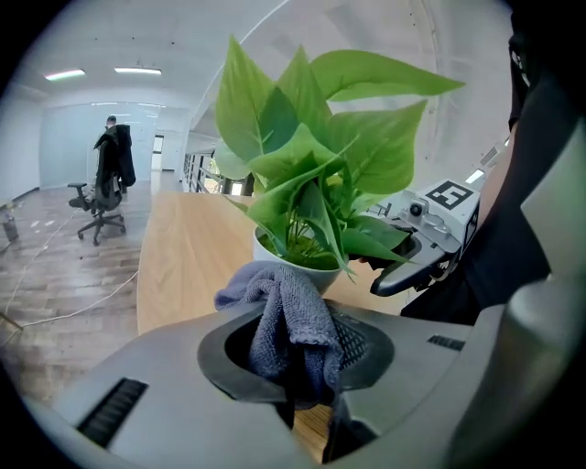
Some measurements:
[request] The surface at (389, 271) — depth?
[reply] Roughly 12.3 cm from the viewpoint.
[request] Distance from the surface at (403, 277) to the surface at (389, 271)?
[reply] Just about 1.5 cm.
[request] From where this photo was taken, how far away is the surface at (403, 277)?
[reply] About 11.2 cm.
